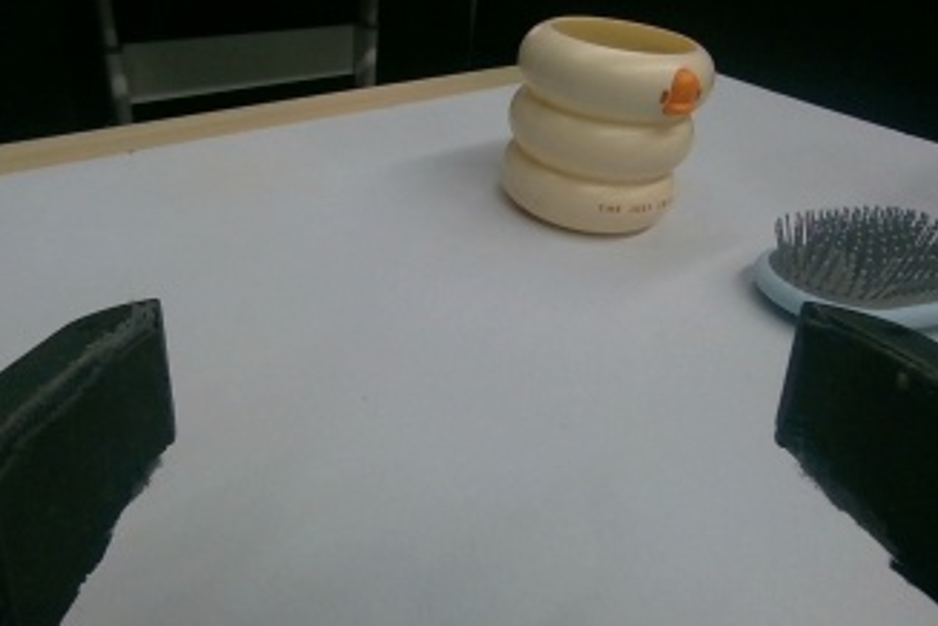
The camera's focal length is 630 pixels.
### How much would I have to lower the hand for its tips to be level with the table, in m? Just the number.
0.10

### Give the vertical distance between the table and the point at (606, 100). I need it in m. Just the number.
0.08

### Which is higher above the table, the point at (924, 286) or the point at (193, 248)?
point at (924, 286)

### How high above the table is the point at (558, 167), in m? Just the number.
0.04

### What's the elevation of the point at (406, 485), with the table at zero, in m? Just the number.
0.00

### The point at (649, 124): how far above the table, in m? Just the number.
0.07

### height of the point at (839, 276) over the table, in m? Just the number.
0.02

